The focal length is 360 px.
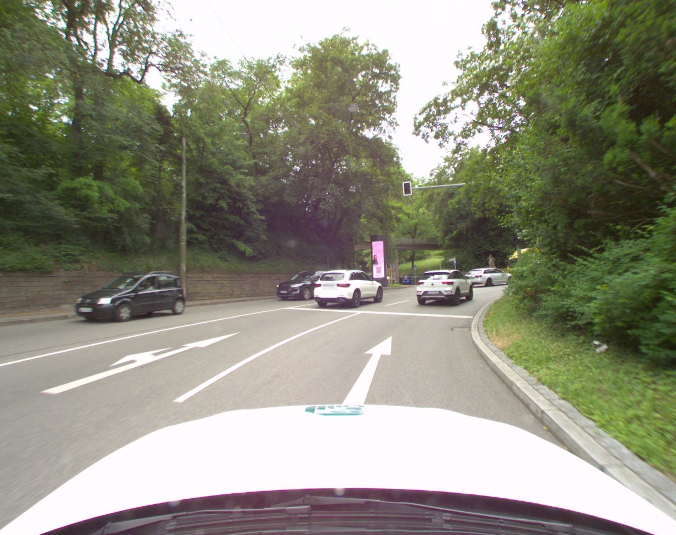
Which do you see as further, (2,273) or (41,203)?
(41,203)

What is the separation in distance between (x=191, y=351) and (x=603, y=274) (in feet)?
21.8

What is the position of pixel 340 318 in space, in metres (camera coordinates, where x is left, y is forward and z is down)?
(-0.04, 11.83, 1.65)

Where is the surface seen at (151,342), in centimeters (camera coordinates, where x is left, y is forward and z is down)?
(396, 760, 156)

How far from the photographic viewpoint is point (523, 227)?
8334 mm

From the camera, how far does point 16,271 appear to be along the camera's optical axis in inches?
517

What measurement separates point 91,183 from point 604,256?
17248 mm

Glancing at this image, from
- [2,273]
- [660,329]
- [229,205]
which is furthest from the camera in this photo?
[229,205]

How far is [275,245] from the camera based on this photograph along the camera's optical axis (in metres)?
28.0

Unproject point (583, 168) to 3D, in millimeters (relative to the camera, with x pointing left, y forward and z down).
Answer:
(-3539, 5349, -1408)

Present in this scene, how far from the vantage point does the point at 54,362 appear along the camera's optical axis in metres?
5.78

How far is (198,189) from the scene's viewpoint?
23.6m

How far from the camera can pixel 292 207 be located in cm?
2994

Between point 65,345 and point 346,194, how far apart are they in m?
20.7

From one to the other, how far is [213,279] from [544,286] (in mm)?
19168

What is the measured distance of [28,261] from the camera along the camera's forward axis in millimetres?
13366

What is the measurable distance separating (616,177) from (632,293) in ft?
5.38

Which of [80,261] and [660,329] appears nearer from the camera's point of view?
[660,329]

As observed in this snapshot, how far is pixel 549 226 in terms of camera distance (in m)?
6.40

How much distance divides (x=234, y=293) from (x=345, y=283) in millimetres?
10761

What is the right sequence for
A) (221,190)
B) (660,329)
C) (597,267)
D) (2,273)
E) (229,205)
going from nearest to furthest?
(660,329), (597,267), (2,273), (221,190), (229,205)

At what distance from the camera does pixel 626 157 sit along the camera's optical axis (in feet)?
14.5

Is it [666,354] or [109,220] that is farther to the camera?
[109,220]
